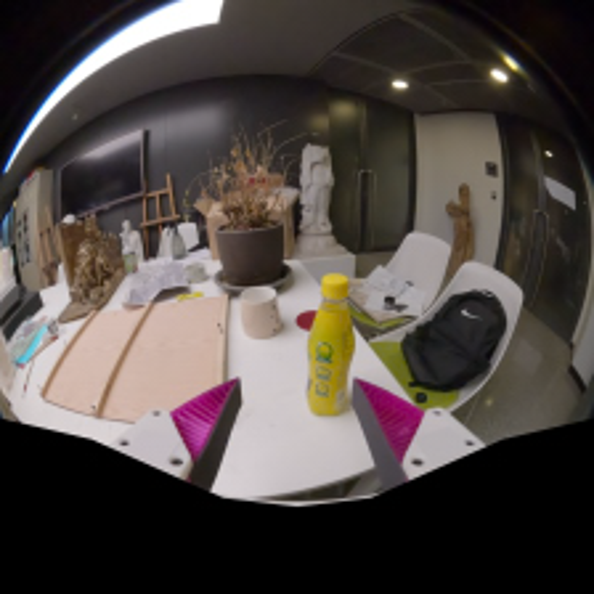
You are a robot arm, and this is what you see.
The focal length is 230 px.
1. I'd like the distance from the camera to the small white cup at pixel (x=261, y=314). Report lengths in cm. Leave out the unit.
50.2
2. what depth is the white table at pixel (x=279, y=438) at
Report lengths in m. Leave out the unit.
0.302
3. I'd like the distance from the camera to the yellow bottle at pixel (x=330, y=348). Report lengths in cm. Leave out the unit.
27.5
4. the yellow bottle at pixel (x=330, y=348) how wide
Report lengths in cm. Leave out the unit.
5.7
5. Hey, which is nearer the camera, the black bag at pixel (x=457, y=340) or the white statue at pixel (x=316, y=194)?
black bag
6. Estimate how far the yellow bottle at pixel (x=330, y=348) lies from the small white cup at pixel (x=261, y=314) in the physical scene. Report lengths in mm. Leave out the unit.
257
